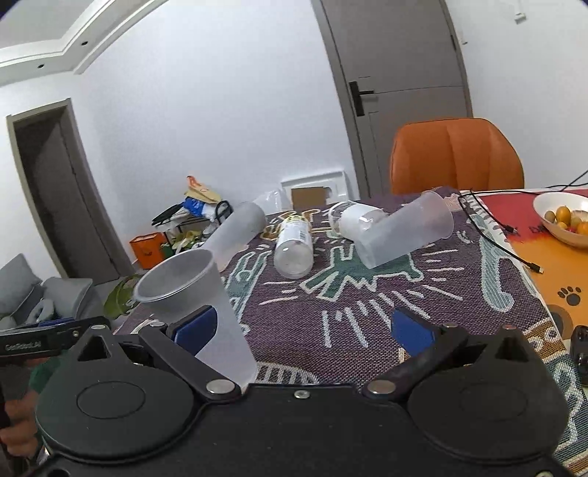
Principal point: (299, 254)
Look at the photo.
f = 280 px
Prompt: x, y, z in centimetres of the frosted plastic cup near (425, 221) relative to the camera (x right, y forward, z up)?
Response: (18.2, 37.3, 3.5)

